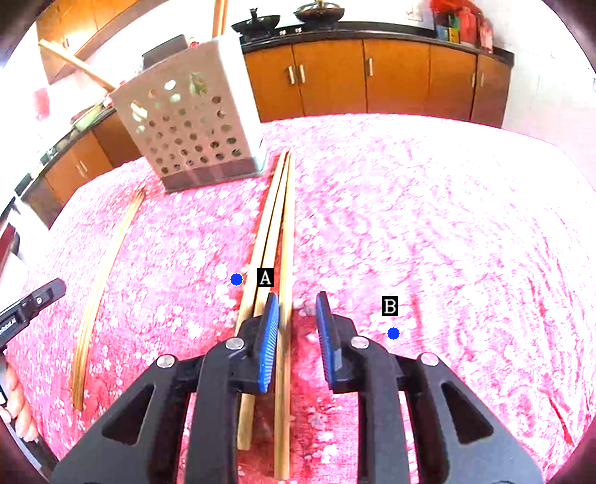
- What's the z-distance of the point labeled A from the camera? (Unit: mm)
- 150 millimetres
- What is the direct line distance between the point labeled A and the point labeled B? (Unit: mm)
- 104 millimetres
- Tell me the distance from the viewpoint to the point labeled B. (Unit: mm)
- 112 millimetres
